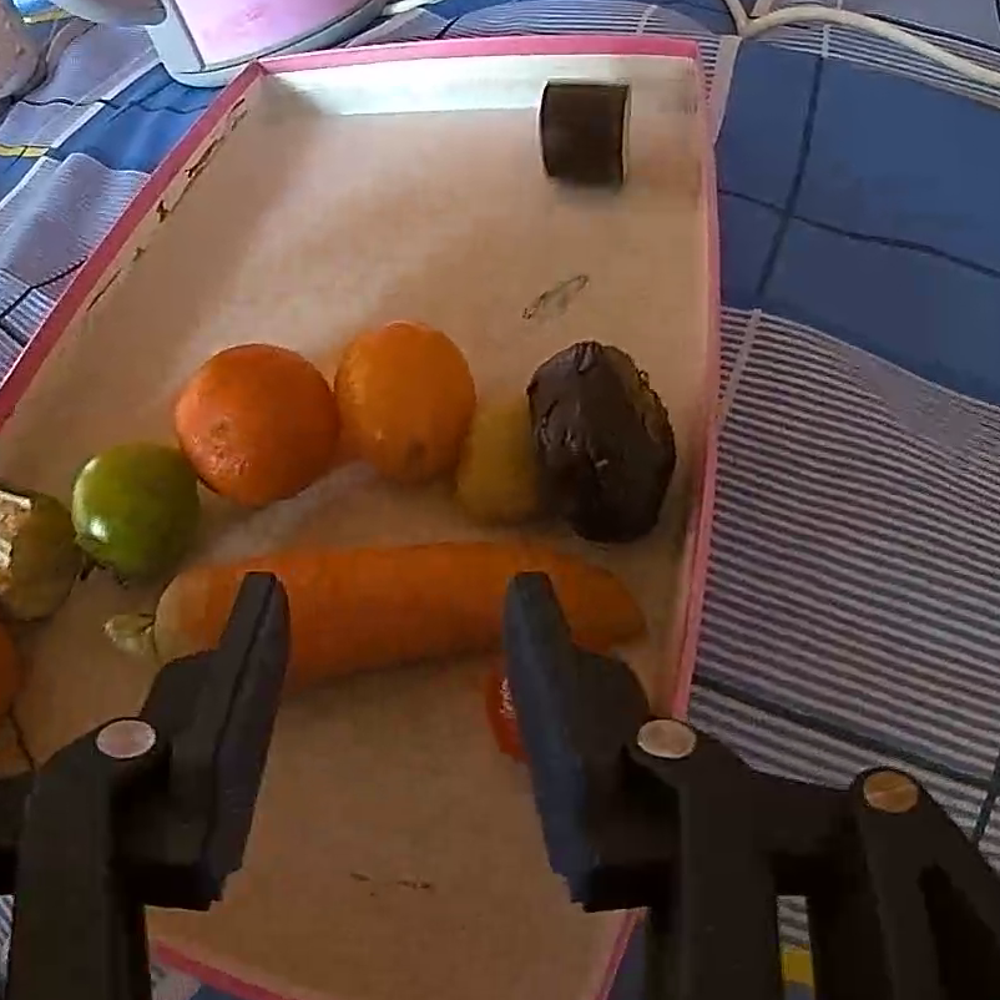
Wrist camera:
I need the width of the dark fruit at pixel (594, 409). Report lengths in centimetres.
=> 2.8 cm
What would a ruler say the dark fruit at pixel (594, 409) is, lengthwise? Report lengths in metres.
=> 0.042 m
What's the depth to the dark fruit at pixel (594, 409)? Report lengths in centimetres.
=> 14.7 cm
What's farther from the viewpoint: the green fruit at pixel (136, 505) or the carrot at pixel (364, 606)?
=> the green fruit
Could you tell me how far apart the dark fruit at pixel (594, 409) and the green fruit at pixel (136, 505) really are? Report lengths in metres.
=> 0.105 m
